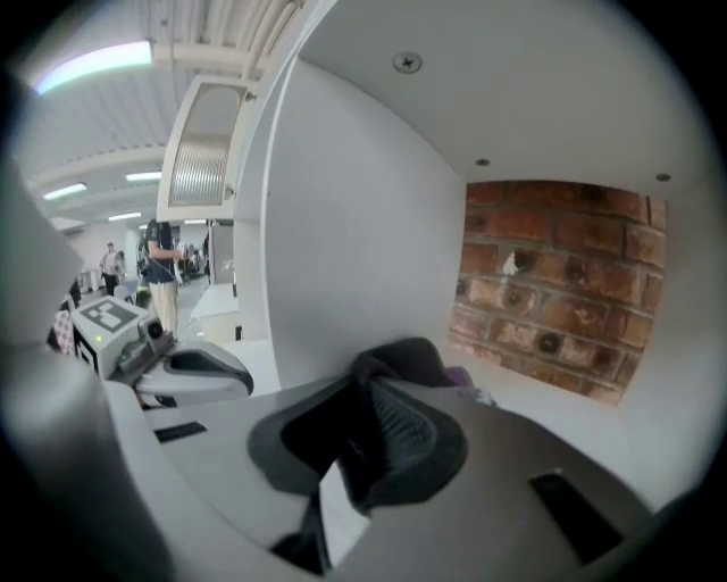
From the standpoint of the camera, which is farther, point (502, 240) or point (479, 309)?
point (479, 309)

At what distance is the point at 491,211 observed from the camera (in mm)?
233

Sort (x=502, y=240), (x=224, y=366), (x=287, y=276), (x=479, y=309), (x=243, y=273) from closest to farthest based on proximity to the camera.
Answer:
1. (x=287, y=276)
2. (x=224, y=366)
3. (x=502, y=240)
4. (x=479, y=309)
5. (x=243, y=273)

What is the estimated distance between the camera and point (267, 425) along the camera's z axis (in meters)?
0.04

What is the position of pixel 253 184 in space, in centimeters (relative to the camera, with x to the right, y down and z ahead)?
(-21.0, -20.0, 25.8)

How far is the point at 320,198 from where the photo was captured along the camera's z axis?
0.08m

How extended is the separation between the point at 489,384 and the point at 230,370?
269 millimetres

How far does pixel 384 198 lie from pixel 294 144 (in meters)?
0.06

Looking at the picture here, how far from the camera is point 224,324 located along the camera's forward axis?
39.36 inches

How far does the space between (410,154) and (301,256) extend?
0.12 meters

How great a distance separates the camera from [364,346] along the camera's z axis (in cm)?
12.6

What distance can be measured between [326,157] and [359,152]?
2.3 centimetres

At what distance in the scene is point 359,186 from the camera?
0.09 m

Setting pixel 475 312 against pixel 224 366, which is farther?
pixel 475 312

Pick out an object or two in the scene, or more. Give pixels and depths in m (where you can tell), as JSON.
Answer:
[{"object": "brick wall", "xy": [558, 283]}, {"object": "divider", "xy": [353, 227], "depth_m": 0.093}, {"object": "white shelf floor", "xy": [592, 415]}, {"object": "cloth", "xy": [404, 354]}]

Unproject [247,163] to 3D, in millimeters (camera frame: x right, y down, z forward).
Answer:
(-165, -178, 177)

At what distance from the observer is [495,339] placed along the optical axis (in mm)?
252

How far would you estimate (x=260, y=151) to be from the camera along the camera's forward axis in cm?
15.6
